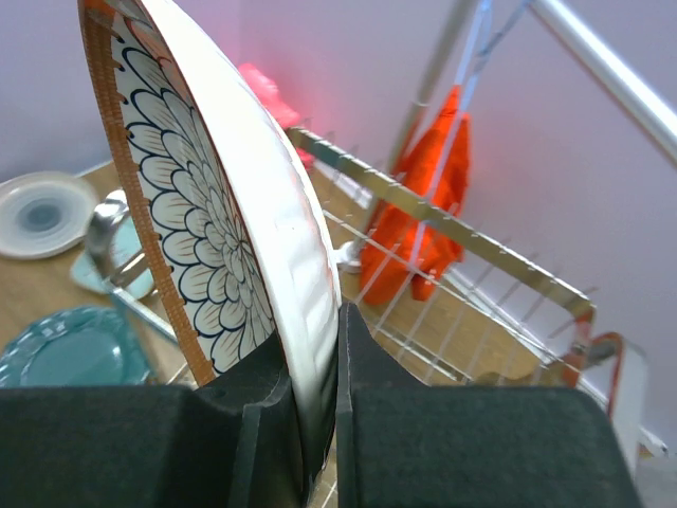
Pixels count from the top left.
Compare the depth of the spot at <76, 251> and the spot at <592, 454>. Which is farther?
The spot at <76, 251>.
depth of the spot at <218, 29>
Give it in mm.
877 millimetres.
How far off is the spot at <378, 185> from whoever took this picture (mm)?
439 millimetres.
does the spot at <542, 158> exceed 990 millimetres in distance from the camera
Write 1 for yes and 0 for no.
0
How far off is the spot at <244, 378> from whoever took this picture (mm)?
80 millimetres.
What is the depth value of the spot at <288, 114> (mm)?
869 millimetres.
